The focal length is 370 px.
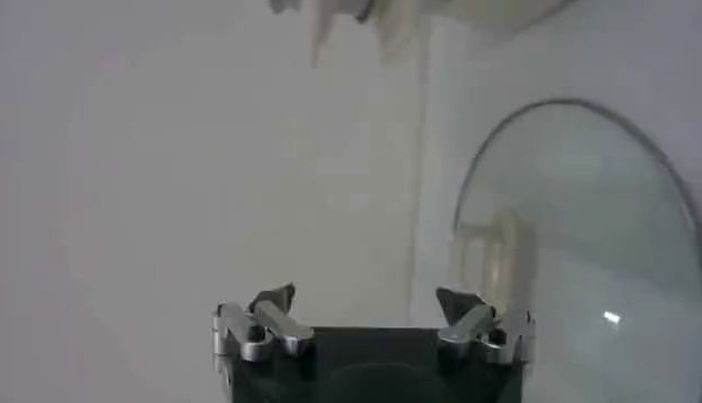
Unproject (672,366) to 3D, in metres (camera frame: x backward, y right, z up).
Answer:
(-0.201, 0.176, -0.091)

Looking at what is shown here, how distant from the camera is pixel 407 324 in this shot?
647 mm

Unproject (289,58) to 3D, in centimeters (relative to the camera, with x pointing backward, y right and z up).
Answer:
(-54.9, -9.3, 21.5)

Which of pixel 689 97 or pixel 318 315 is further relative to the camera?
pixel 318 315

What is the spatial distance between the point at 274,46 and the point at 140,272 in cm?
40.5

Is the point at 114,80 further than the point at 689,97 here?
Yes

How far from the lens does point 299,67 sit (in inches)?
21.80

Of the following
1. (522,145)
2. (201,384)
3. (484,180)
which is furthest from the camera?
(201,384)

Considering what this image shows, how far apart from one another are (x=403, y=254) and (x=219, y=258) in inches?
11.86

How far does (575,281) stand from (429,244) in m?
0.295

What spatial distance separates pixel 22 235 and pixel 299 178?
1.361 feet

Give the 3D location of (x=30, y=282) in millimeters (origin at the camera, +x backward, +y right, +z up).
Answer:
(-545, -483, -122)

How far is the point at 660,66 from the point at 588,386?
0.700ft

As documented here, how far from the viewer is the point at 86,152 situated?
1.734 ft

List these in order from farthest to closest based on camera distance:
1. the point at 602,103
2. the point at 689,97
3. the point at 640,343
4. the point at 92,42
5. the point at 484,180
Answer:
1. the point at 92,42
2. the point at 484,180
3. the point at 602,103
4. the point at 640,343
5. the point at 689,97

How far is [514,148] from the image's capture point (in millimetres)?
338

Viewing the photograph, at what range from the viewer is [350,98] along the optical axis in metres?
0.572

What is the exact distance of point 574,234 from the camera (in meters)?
0.268

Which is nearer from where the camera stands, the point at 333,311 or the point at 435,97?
the point at 435,97

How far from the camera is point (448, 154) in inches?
19.27

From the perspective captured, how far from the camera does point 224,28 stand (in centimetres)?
52.9

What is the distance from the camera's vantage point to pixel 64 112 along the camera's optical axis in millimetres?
515

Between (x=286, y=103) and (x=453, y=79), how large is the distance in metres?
0.248
